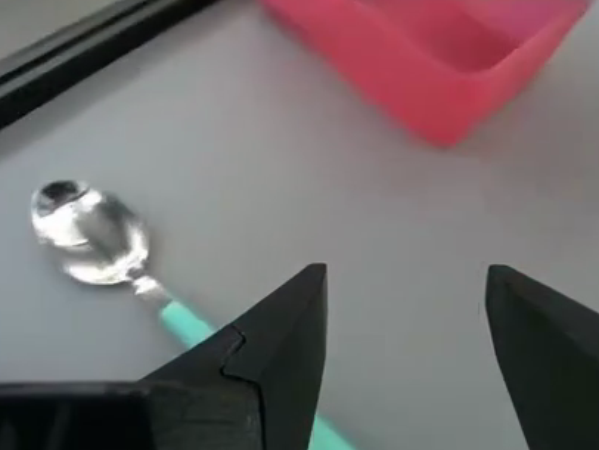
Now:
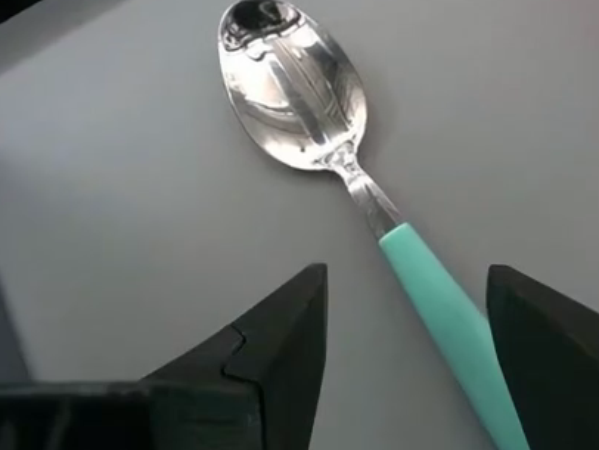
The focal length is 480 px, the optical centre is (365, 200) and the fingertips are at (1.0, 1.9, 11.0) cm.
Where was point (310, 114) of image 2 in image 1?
[103, 246]
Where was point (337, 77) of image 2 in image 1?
[119, 220]
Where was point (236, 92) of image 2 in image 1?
[46, 239]
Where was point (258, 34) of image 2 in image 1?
[63, 203]
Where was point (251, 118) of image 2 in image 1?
[58, 255]
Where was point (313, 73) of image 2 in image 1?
[103, 220]
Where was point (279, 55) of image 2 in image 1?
[79, 213]
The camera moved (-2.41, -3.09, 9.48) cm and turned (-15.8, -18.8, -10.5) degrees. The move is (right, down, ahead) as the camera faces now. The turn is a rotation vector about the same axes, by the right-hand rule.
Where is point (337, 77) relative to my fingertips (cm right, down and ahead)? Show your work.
Match in image 1: (119, 220)
Lens distortion: small, but the point shifts too little to triangulate reliably
Estimated depth: about 14.2 cm
Right of the camera = (x - centre x) * depth / focal length = (337 - 365) * 14.2 / 480 = -0.8 cm
Down from the camera = (y - centre y) * depth / focal length = (77 - 200) * 14.2 / 480 = -3.6 cm
Offset = (right, down, depth) - fingertips = (-0.8, -3.6, 14.2) - (1.0, 1.9, 11.0) = (-1.8, -5.5, 3.2) cm
Would closing now pinch that exact spot? no
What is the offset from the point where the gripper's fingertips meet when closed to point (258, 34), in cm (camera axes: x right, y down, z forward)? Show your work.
Match in image 1: (63, 203)
Lens distortion: small
With the camera's turn undone = (63, 203) rotated by (15.8, 18.8, 10.5) degrees = (258, 38)
Shift in y = 38 - 34 = 4 px, too small to triangulate
Estimated depth: about 14.5 cm
Right of the camera = (x - centre x) * depth / focal length = (258 - 365) * 14.5 / 480 = -3.2 cm
Down from the camera = (y - centre y) * depth / focal length = (34 - 200) * 14.5 / 480 = -5.0 cm
Offset = (right, down, depth) - fingertips = (-3.2, -5.0, 14.5) - (1.0, 1.9, 11.0) = (-4.2, -6.9, 3.5) cm
Would closing now pinch that exact spot? no
